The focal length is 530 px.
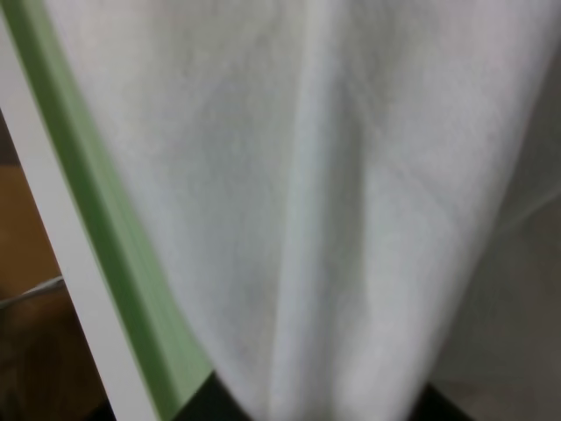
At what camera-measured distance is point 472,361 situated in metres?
0.21

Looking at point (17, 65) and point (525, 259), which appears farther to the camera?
point (17, 65)

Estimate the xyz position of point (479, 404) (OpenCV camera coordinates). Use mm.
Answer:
(76, 75, 206)

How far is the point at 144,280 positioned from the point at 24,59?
5.35 inches

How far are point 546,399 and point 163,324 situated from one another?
6.57 inches

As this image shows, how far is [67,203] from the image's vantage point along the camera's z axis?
28.0 cm

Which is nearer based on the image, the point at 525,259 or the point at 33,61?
the point at 525,259

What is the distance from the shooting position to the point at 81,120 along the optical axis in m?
0.28

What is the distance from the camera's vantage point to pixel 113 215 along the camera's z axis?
0.27 m

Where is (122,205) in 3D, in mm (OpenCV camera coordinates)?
(-79, -1, 269)

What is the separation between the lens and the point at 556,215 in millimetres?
190

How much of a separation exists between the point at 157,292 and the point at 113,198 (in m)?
0.05

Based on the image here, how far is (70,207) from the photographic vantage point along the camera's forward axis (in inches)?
10.98

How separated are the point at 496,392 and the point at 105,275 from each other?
189 millimetres

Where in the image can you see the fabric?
(299, 202)

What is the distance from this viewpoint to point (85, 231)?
0.28 metres

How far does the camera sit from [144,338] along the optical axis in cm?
26.3
